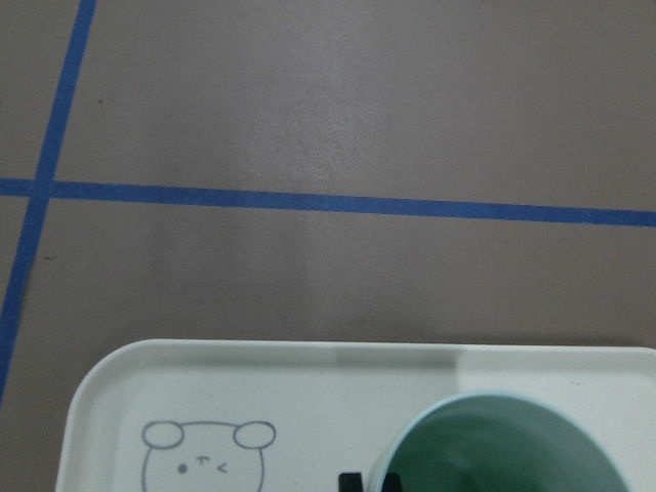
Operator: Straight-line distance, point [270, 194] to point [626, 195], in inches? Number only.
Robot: 9
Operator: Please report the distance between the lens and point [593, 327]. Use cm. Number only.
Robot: 26
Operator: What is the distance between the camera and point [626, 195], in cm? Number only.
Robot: 29
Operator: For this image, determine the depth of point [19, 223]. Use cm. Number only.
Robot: 24
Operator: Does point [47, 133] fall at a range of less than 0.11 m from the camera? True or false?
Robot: false
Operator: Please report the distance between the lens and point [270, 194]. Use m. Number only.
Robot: 0.26
